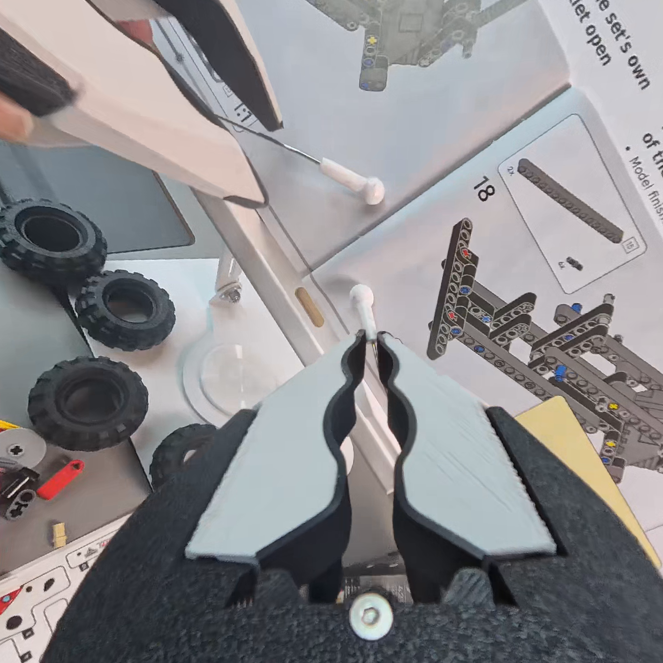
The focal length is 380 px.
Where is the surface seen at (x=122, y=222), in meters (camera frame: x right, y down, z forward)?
(-0.159, -0.080, 0.328)

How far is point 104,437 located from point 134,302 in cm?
10.2

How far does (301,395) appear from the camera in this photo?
0.329ft

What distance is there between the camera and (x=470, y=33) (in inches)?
5.69

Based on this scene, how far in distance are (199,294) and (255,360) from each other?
7.0 centimetres

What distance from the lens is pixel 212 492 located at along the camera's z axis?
0.074m

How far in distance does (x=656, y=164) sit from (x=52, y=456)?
32.1cm

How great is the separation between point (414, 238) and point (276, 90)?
0.080 meters

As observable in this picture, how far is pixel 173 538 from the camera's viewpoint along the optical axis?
0.065 m

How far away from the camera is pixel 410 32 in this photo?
150 mm

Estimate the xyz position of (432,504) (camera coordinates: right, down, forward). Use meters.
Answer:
(0.019, 0.033, 0.066)

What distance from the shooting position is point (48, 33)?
0.284 ft

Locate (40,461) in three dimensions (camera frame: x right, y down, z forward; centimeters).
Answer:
(-15.8, 7.5, 22.1)

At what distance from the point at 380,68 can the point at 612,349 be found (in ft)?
0.459

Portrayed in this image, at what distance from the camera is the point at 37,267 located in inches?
10.00

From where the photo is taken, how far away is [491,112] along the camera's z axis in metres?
0.144

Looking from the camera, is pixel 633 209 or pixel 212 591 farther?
pixel 633 209

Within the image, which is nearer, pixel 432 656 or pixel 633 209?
pixel 432 656

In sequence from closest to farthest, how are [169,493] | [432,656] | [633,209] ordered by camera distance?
[432,656]
[169,493]
[633,209]

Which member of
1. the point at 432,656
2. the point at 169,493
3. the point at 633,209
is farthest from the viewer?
the point at 633,209

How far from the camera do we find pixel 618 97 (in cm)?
13.3

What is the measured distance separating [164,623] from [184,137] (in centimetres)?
11.1
